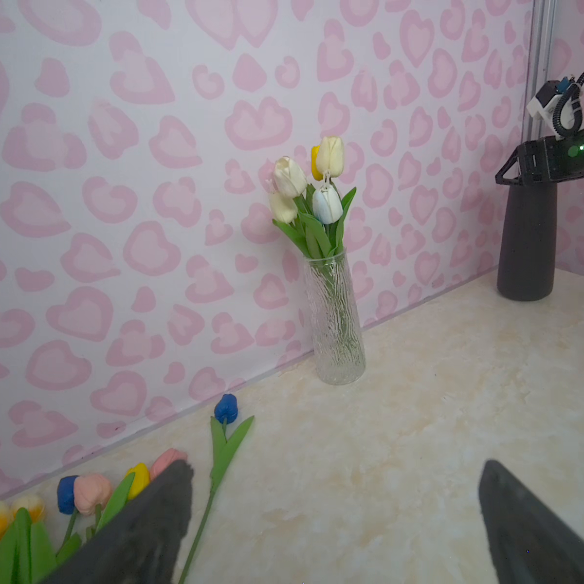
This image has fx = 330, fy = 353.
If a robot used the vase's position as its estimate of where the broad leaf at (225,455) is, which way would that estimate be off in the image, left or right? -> Right
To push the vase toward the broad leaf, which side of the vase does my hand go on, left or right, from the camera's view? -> Right
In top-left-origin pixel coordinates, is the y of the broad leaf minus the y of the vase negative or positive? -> Positive
